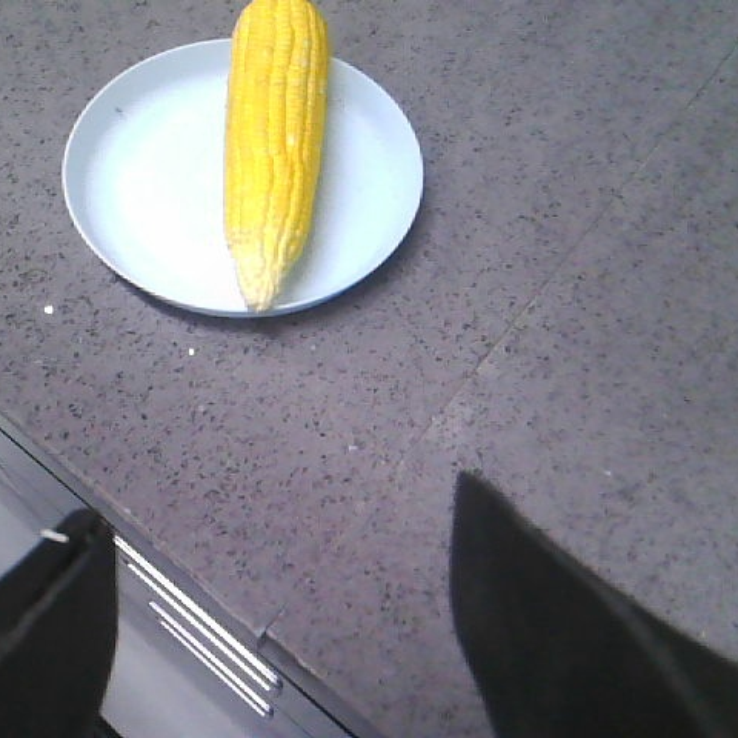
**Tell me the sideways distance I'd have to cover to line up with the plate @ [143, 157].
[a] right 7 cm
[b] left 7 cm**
[b]

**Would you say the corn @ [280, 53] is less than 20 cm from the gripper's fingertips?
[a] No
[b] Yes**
[a]

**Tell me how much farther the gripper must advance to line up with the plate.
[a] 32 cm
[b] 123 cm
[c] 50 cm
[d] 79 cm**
[a]

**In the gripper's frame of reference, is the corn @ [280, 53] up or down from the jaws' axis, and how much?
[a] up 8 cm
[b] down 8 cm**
[a]

